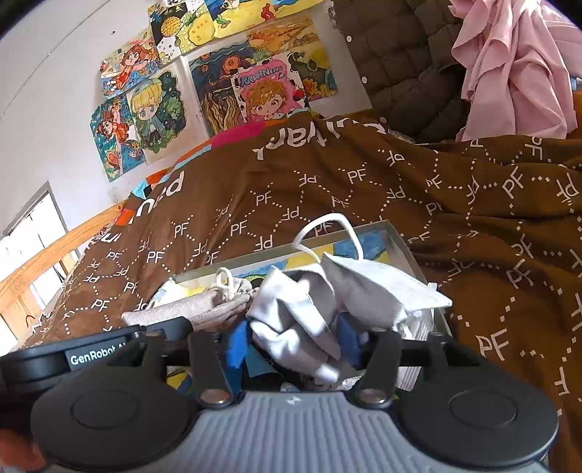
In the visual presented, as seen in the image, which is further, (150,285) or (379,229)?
(150,285)

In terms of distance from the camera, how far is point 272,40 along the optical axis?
785 millimetres

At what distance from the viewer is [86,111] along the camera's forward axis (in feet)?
2.845

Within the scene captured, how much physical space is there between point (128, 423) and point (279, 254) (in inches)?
13.54

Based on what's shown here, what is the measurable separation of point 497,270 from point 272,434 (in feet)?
0.785

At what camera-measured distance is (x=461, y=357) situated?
0.070 meters

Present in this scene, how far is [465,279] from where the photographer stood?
210 millimetres

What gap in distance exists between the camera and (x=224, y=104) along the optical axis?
2.944 feet

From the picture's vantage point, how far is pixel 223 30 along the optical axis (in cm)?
75.6

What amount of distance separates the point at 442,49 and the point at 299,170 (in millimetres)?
395

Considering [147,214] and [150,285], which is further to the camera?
[147,214]

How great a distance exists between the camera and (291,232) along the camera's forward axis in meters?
0.424

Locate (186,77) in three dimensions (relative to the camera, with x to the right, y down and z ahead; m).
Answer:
(-0.432, -0.696, 0.844)

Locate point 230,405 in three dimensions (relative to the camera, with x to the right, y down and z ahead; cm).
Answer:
(-1.5, 3.5, 5.4)

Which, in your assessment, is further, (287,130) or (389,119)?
(389,119)

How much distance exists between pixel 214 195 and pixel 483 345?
51.3cm

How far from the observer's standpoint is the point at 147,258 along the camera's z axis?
0.451 m
